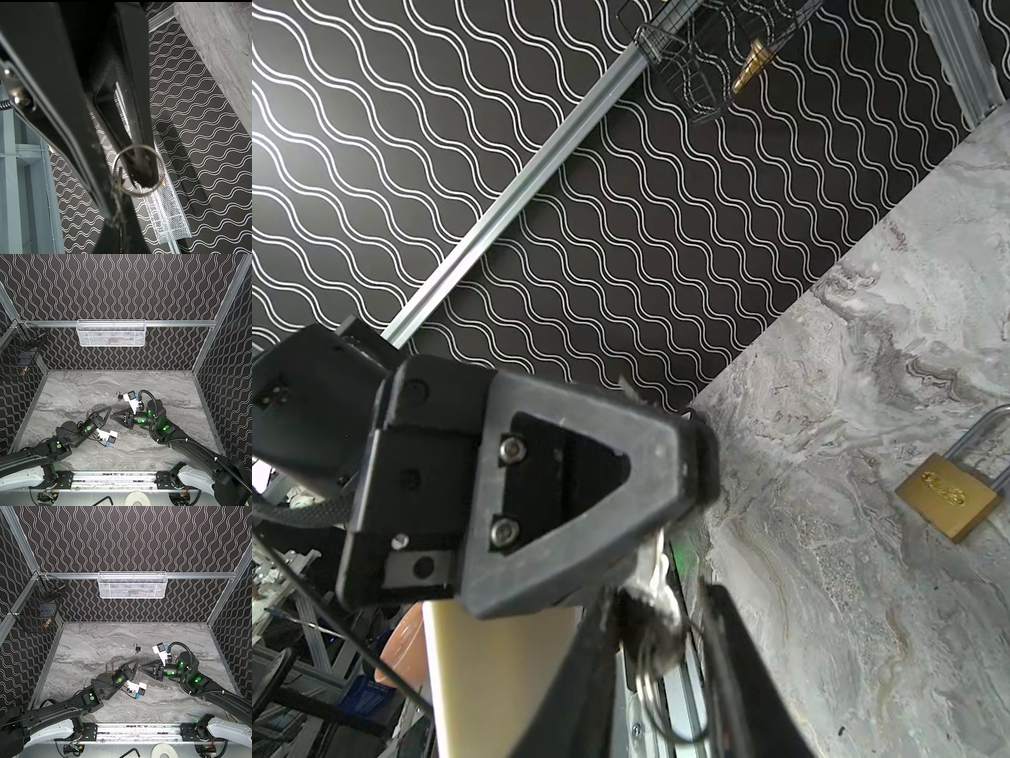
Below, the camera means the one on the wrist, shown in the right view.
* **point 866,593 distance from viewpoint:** 326 mm.
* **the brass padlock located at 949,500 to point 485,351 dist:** 618 mm.
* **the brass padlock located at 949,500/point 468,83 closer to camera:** The brass padlock located at 949,500.
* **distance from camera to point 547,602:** 117 mm.
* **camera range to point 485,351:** 688 mm.
